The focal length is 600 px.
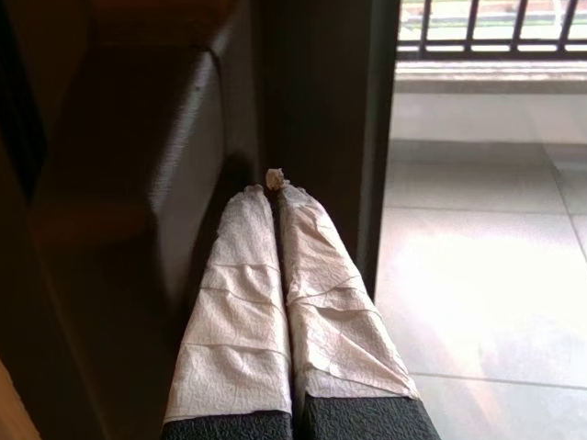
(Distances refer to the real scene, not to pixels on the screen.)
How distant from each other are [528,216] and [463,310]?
1.324ft

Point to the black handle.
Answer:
[144,169]

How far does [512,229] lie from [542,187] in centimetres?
19.9

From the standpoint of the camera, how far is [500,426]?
1.234 m

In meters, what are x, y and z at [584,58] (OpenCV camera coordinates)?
(0.833, -0.465, 1.850)

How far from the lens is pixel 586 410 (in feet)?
4.165

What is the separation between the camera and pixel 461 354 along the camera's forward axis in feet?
4.507

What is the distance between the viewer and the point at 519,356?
137.0 cm

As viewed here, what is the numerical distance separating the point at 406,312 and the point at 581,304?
408mm

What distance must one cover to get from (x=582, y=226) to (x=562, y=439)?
658 mm

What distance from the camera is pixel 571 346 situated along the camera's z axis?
4.564ft

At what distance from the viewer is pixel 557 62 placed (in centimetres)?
184.7

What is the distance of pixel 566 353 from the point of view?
1378mm

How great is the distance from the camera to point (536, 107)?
5.945 feet

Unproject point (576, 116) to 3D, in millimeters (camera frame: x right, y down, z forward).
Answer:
(788, -290, 1795)
